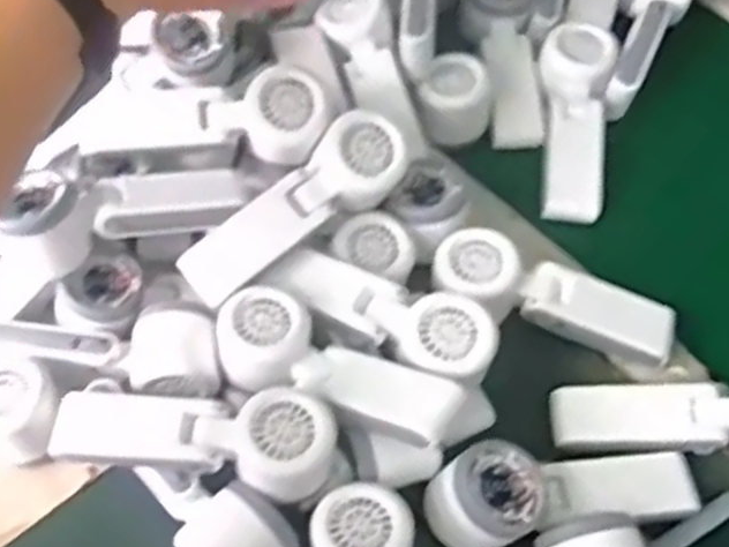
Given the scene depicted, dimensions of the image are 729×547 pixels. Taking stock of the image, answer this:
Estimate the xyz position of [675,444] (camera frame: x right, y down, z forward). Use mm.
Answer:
(199, 111, 569)

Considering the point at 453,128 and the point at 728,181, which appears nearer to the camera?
the point at 453,128

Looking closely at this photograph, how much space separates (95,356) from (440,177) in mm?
275

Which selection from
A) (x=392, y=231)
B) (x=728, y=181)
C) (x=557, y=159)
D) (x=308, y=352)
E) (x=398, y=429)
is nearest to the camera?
(x=398, y=429)

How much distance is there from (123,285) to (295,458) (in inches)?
7.63

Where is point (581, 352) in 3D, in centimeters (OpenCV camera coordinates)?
(15.6, 5.9, 64.0)

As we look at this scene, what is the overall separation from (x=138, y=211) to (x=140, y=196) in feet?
0.045

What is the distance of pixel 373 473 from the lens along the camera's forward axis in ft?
1.689

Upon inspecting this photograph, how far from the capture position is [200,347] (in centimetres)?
54.3

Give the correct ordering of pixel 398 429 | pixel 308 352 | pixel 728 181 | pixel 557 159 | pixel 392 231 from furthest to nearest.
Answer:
pixel 728 181 > pixel 557 159 > pixel 392 231 > pixel 308 352 > pixel 398 429

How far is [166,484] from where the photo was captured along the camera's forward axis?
50.5 cm

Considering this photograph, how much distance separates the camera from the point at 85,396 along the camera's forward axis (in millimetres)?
523

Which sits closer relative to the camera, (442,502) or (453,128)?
(442,502)

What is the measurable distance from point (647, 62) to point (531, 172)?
0.416 ft

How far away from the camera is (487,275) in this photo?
0.589 m

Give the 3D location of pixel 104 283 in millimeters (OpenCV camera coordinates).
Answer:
(-179, 7, 578)

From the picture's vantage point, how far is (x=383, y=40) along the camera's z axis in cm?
68.8

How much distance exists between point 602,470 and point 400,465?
136mm

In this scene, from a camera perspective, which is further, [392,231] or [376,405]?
[392,231]

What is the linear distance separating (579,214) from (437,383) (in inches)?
9.91

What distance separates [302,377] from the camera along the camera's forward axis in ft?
1.729

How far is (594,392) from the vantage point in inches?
23.04

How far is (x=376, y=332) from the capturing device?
544 millimetres
